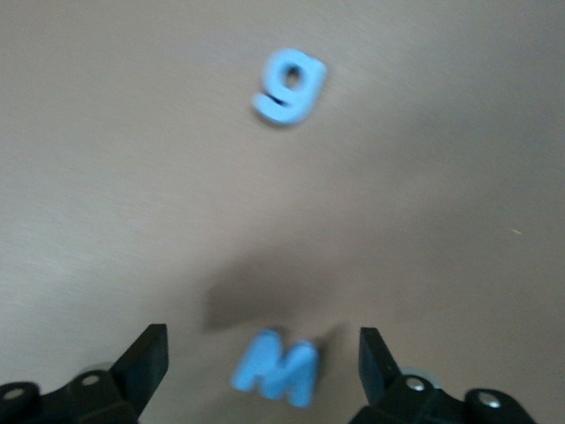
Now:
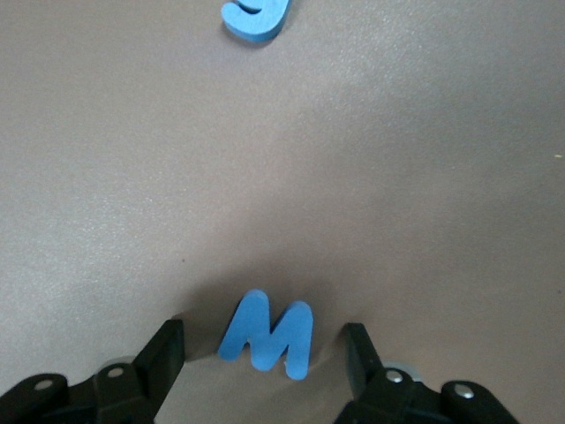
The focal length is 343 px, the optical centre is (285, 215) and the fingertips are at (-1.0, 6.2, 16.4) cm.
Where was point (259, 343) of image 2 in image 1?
[267, 375]
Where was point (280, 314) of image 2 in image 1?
[288, 350]
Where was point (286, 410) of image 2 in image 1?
out of view
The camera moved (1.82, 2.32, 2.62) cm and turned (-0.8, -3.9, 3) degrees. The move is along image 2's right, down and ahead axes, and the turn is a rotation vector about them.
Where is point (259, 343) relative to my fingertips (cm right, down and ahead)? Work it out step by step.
Same point in image 1: (267, 375)
Lens distortion: small
Without the rotation = (267, 375) rotated by (0.8, 3.9, -3) degrees = (299, 369)
Disparity in x = 299 - 259 = 40 px
Pixels from centre = 299 - 285 = 14 px
Depth = (focal length · move right - pixels from centre · move ahead) / disparity = (343 · 1.82 - 14 · 2.62) / 40 = (624.26 - 36.68) / 40 = 587.58 / 40 = 14.7 cm
Right of the camera = (x - centre x) · depth / focal length = (259 - 285) · 14.7 / 343 = -1.1 cm
Down from the camera = (y - centre y) · depth / focal length = (343 - 215) · 14.7 / 343 = 5.5 cm
From the fingertips = (right, down, depth) - fingertips = (-1.1, 5.5, 14.7) - (-1.0, 6.2, 16.4) = (-0.1, -0.7, -1.7) cm
Would the fingertips close on that exact spot? yes
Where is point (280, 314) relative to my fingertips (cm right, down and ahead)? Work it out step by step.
Same point in image 1: (288, 350)
Lens distortion: small
Without the rotation = (288, 350) rotated by (0.8, 3.9, -3) degrees = (318, 344)
Disparity in x = 318 - 280 = 38 px
Pixels from centre = 318 - 285 = 33 px
Depth = (focal length · move right - pixels from centre · move ahead) / disparity = (343 · 1.82 - 33 · 2.62) / 38 = (624.26 - 86.46) / 38 = 537.8 / 38 = 14.2 cm
Right of the camera = (x - centre x) · depth / focal length = (280 - 285) · 14.2 / 343 = -0.2 cm
Down from the camera = (y - centre y) · depth / focal length = (314 - 215) · 14.2 / 343 = 4.1 cm
From the fingertips = (right, down, depth) - fingertips = (-0.2, 4.1, 14.2) - (-1.0, 6.2, 16.4) = (0.8, -2.1, -2.2) cm
Would the fingertips close on that exact spot? no
